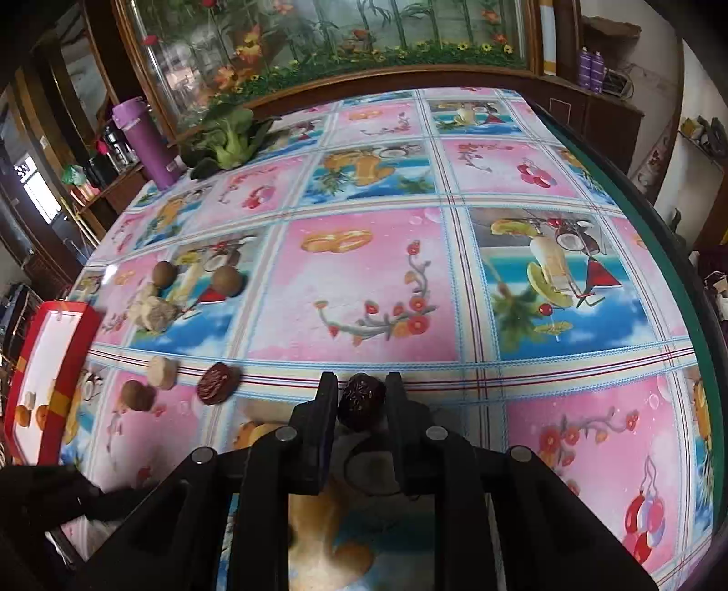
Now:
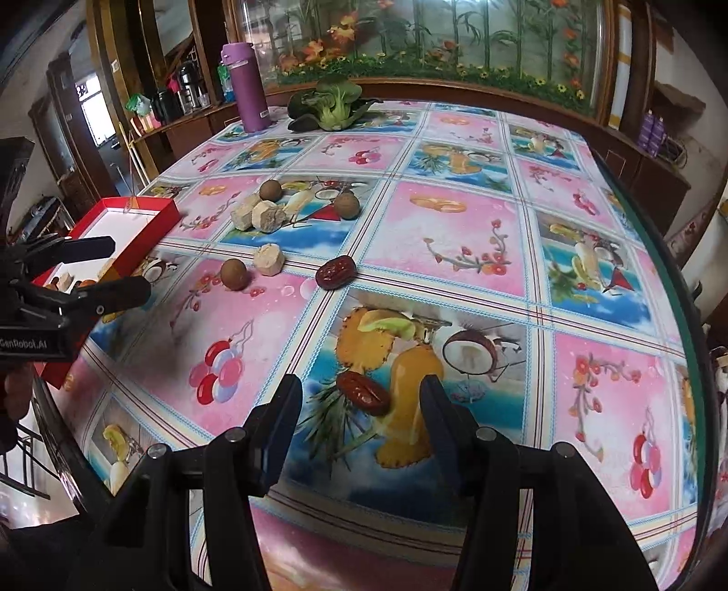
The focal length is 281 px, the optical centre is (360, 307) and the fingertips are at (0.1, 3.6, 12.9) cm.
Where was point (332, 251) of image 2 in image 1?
[218, 347]
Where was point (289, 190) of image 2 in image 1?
[182, 266]
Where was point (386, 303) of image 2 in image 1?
[273, 413]
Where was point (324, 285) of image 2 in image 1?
[207, 401]
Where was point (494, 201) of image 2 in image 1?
[411, 212]
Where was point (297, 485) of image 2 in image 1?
out of view
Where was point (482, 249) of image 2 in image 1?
[395, 298]
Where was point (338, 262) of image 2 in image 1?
[214, 372]
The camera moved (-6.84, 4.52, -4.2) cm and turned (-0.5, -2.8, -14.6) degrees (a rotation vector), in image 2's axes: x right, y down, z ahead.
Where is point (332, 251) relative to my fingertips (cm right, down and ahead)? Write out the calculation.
Same point in image 1: (218, 347)
Lens distortion: too large to triangulate
Estimated depth: about 21.5 cm
Right of the camera = (x - centre x) * depth / focal length = (332 - 360) * 21.5 / 281 = -2.1 cm
Down from the camera = (y - centre y) * depth / focal length = (251 - 307) * 21.5 / 281 = -4.3 cm
From the fingertips = (right, down, depth) - fingertips = (-2.1, -4.3, 21.5) - (0.1, 3.6, 12.9) = (-2.2, -7.9, 8.6) cm
Between the fingers? no
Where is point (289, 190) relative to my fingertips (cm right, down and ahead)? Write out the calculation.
Same point in image 1: (182, 266)
Lens distortion: too large to triangulate
Estimated depth: about 28.3 cm
Right of the camera: about -7.9 cm
Down from the camera: about -12.8 cm
From the fingertips = (right, down, depth) - fingertips = (-7.9, -12.8, 28.3) - (0.1, 3.6, 12.9) = (-8.0, -16.4, 15.4) cm
Between the fingers? no
